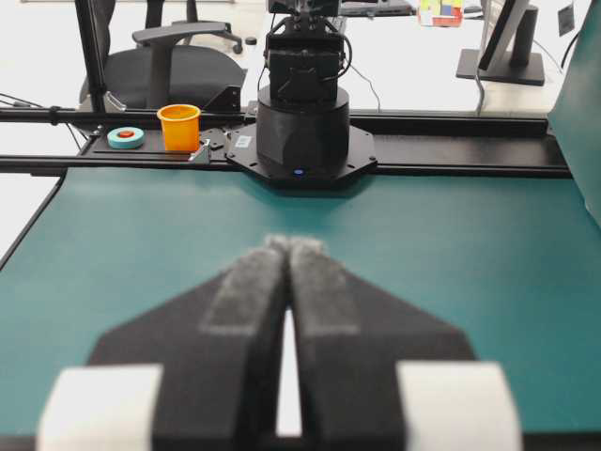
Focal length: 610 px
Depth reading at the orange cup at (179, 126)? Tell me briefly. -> It's about 34.1 inches away.
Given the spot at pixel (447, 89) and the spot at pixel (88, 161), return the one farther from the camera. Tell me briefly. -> The spot at pixel (447, 89).
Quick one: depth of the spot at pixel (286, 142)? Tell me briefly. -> The depth is 30.6 inches.
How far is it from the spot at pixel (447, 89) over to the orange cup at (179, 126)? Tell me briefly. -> Roughly 23.3 inches.
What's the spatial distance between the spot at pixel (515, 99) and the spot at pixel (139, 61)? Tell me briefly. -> Best guess: 47.0 inches.
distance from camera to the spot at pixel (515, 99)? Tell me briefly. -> It's roughly 44.9 inches from the lens.
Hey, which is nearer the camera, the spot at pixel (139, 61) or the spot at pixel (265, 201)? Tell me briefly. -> The spot at pixel (265, 201) is nearer.
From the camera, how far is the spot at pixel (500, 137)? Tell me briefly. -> 37.6 inches.
